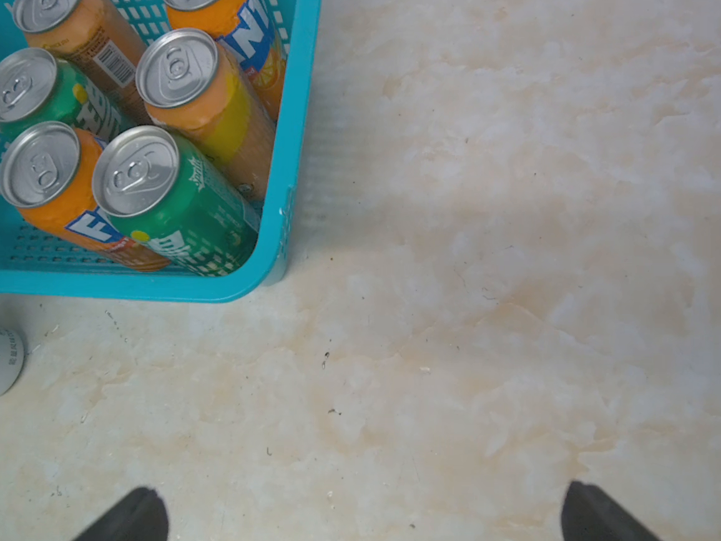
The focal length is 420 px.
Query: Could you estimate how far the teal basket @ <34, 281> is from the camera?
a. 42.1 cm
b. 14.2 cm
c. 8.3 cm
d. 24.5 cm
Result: d.
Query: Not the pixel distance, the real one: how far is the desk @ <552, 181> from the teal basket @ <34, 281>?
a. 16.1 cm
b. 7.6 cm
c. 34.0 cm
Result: c.
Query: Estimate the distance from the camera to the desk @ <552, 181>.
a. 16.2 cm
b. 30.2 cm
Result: b.
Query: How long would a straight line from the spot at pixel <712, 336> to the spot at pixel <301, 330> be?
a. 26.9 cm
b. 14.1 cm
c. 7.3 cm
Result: a.
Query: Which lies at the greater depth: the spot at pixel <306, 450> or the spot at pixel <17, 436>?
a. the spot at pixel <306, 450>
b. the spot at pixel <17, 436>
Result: b.
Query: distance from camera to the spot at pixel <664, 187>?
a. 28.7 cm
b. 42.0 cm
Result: a.
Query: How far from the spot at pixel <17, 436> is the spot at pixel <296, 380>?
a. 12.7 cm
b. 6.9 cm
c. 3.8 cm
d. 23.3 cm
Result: d.
